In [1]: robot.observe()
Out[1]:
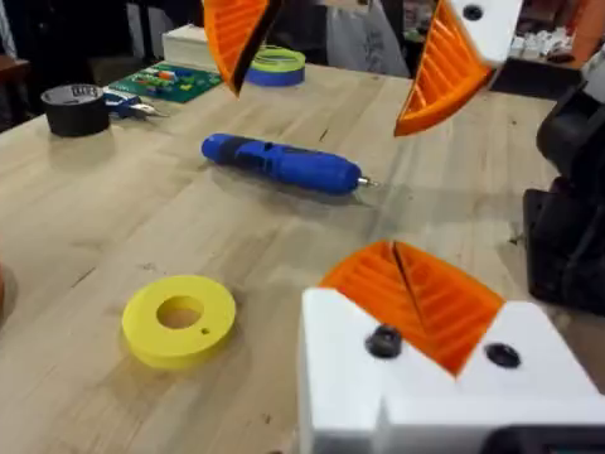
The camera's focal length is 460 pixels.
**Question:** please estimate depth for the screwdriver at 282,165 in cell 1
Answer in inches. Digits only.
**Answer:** 21.5

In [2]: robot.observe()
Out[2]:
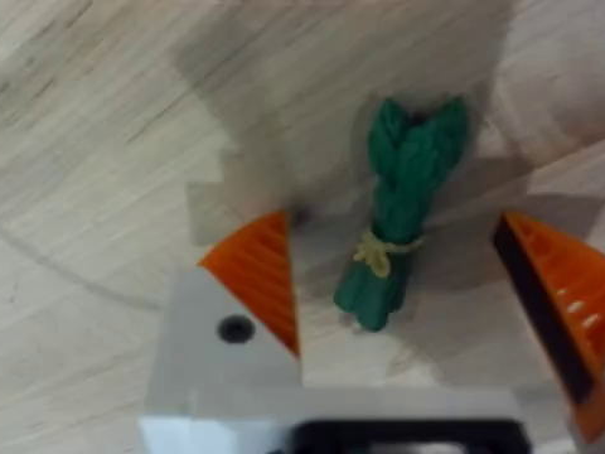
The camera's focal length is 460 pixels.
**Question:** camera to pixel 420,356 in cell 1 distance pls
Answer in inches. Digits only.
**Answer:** 4.3

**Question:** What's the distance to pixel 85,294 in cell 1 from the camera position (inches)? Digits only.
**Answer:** 15.5

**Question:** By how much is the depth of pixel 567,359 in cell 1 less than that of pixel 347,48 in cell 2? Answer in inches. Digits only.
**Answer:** 2.4

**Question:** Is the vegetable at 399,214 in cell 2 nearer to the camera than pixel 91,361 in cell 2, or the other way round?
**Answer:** vegetable at 399,214 in cell 2

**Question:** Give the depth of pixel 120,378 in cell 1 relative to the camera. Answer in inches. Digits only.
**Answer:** 12.9

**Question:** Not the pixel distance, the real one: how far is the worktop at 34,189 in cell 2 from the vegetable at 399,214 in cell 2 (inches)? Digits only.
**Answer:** 6.0

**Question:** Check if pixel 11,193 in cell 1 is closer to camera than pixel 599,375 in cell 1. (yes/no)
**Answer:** no

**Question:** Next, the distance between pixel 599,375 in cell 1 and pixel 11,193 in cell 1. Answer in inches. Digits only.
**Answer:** 23.9

